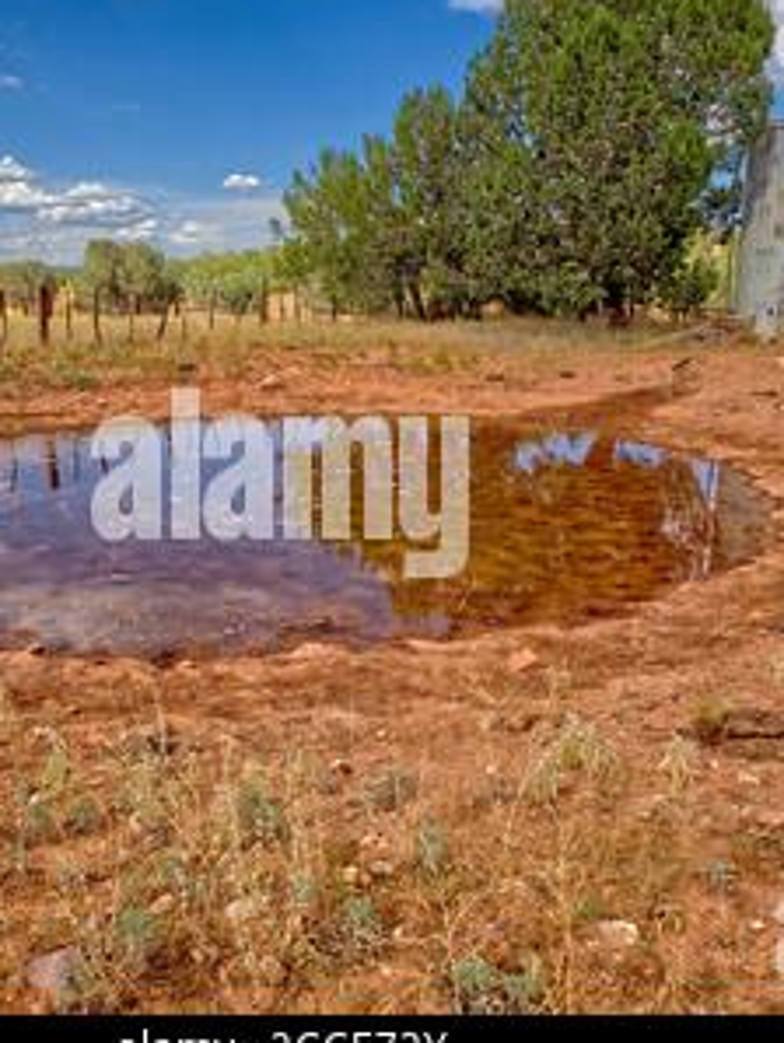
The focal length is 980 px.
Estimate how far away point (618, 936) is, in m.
3.083
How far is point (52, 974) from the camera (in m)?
2.956
